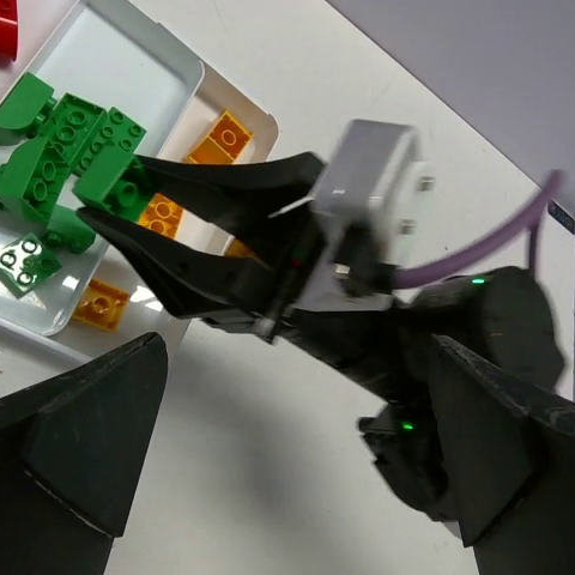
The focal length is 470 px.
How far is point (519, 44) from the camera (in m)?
0.57
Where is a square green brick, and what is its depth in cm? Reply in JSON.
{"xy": [24, 262], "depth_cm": 31.7}
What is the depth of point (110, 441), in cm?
10.9
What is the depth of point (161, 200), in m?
0.39
